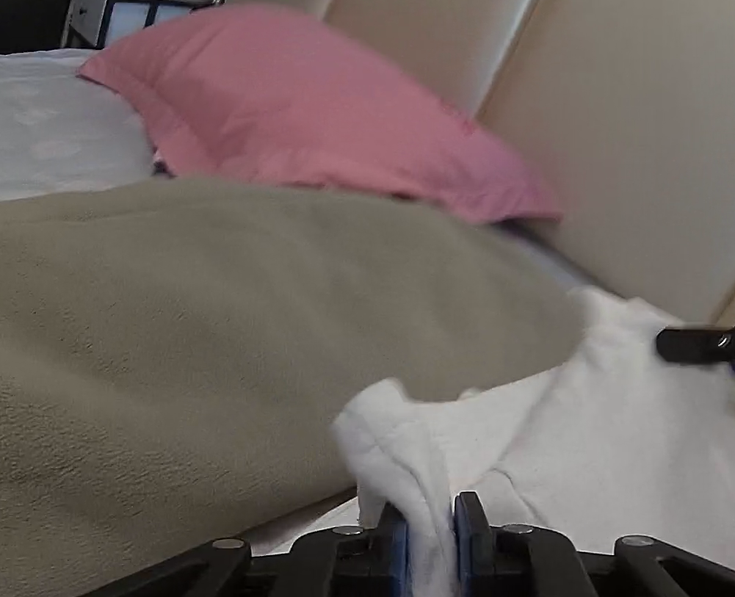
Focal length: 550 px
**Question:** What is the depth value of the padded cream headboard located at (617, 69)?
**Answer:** 668 mm

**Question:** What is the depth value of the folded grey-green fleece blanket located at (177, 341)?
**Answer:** 254 mm

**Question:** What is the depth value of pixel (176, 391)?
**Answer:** 234 mm

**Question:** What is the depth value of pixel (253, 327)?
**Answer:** 279 mm

